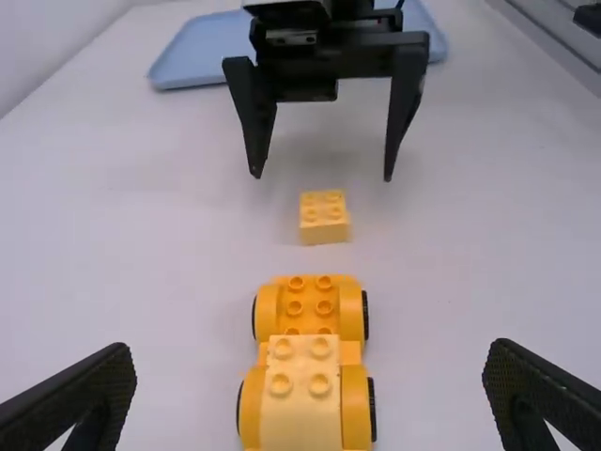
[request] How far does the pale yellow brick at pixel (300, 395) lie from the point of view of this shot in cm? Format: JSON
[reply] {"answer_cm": 14.9}
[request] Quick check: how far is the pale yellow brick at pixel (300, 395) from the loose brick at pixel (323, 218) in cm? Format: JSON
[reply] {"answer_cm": 12.5}
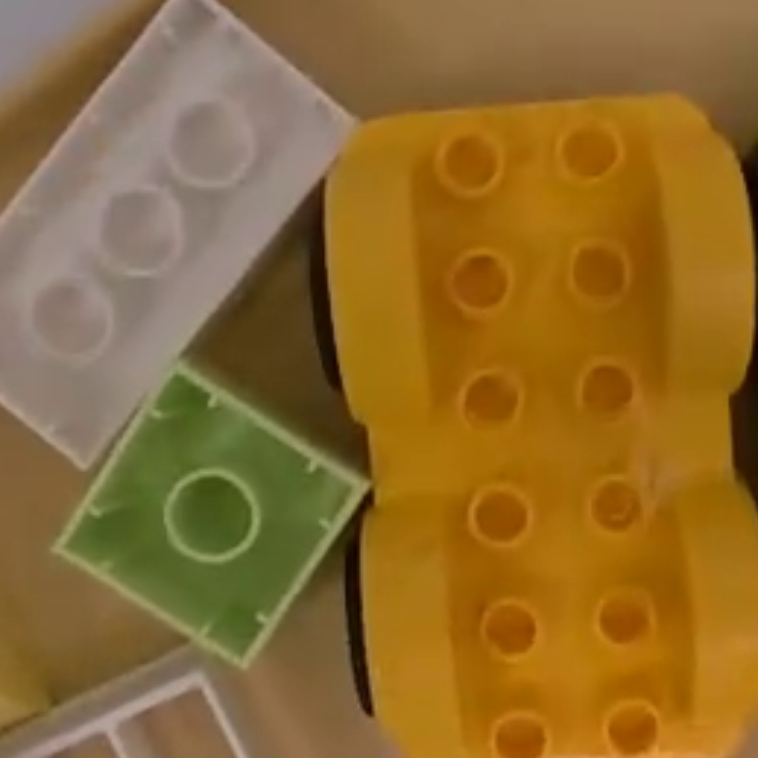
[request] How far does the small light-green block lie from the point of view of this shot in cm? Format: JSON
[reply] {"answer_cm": 16.4}
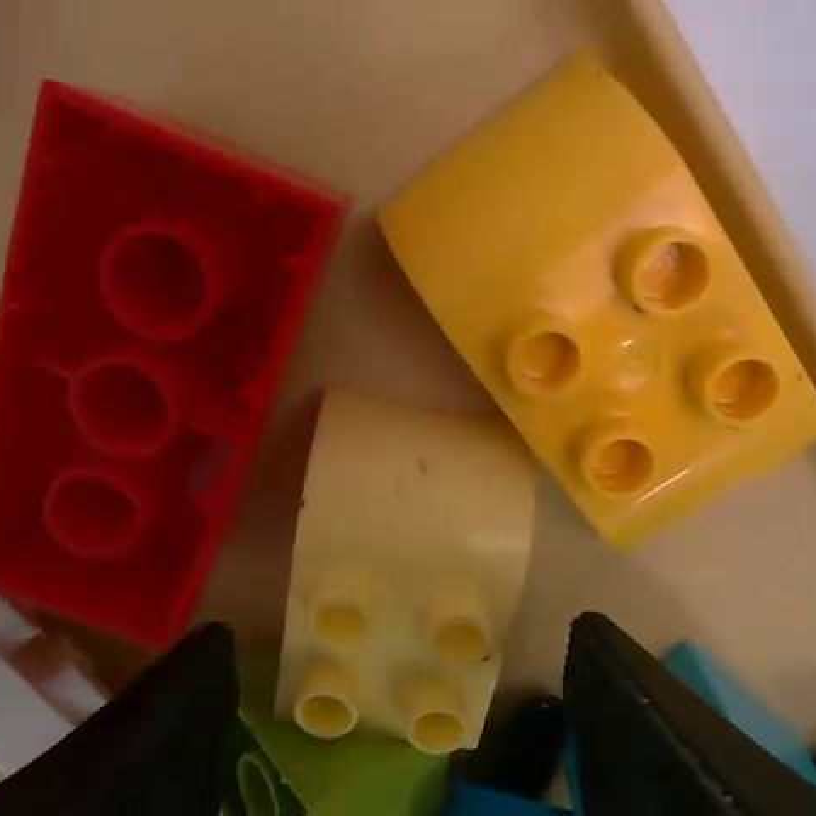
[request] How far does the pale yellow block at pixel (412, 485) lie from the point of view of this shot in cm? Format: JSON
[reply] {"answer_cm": 9.1}
